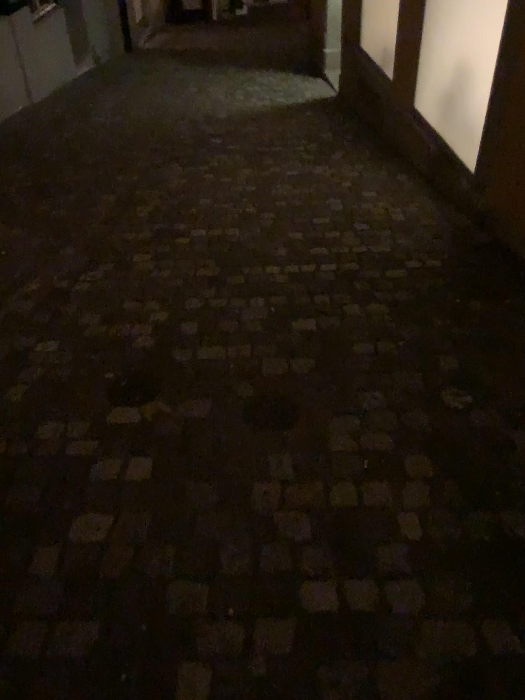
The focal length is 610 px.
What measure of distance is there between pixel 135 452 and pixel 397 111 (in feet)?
11.8

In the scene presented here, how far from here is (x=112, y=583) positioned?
1425 mm

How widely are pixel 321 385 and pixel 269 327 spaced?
426mm

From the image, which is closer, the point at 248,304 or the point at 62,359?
the point at 62,359

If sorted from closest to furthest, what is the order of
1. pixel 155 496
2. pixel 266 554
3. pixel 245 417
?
pixel 266 554 → pixel 155 496 → pixel 245 417

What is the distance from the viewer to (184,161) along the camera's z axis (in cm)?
444

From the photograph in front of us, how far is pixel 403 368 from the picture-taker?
212cm

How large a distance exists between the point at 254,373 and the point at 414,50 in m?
3.02

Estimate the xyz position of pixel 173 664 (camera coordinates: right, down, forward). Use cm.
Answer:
(-18, 64, 126)

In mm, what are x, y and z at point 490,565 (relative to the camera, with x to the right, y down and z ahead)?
(524, 497, 1427)

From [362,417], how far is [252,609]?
0.74 meters

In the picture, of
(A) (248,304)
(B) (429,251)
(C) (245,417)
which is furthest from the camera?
(B) (429,251)

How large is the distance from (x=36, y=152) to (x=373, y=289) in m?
3.34

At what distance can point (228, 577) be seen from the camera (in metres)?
1.42

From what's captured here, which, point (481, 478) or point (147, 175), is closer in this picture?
point (481, 478)

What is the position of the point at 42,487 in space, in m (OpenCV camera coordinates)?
(-0.61, 0.38, 1.70)

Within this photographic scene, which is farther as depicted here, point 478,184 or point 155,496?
point 478,184

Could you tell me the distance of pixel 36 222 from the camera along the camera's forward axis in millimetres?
3438

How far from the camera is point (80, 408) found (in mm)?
1990

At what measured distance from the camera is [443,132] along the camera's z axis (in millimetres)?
3575

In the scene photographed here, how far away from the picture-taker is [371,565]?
1435 millimetres

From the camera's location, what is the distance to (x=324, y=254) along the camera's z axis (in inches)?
117

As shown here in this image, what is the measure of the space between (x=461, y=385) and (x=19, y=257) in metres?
2.20
